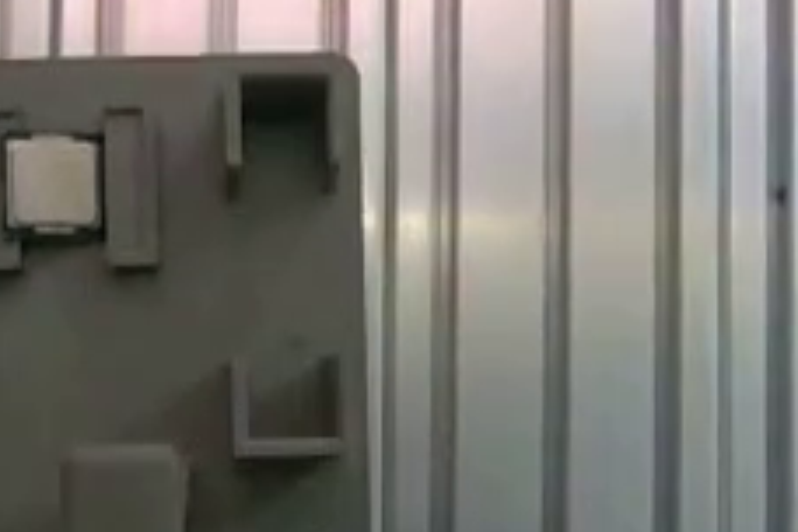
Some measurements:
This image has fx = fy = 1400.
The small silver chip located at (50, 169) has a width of 0.031 meters.
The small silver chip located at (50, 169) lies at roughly 0.475 meters from the camera.
